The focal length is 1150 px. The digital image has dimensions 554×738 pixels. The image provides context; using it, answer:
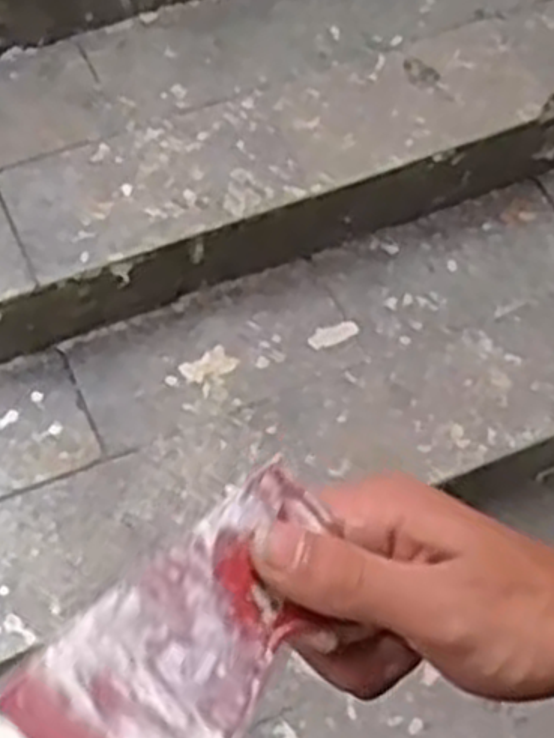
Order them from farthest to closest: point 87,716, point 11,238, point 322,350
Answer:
point 322,350
point 11,238
point 87,716

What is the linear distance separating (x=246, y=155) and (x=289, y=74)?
0.396ft

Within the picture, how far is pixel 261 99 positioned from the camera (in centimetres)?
124.1

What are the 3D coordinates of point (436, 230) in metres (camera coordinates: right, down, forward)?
(0.184, -0.161, 1.347)

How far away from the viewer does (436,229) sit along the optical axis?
1.348m

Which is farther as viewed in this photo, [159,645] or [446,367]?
[446,367]

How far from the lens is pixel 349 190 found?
123.0 cm

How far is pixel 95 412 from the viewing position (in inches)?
47.37

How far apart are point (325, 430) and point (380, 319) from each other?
0.495 ft

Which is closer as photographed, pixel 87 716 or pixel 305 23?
pixel 87 716

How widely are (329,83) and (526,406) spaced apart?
409 mm

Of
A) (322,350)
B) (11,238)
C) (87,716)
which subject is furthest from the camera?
(322,350)

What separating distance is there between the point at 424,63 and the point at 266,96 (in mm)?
186

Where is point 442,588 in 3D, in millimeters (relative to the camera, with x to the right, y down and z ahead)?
(47, 63, 341)

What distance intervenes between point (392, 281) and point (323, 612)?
993mm

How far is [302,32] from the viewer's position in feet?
4.235

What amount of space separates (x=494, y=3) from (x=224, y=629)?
44.74 inches

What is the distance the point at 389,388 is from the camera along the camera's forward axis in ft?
4.104

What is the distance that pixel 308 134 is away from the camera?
1.231 m

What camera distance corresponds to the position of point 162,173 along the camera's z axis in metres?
1.185

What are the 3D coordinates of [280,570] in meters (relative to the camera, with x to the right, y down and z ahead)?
(0.001, 0.059, 0.342)

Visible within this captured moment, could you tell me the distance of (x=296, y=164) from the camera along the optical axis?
1207mm
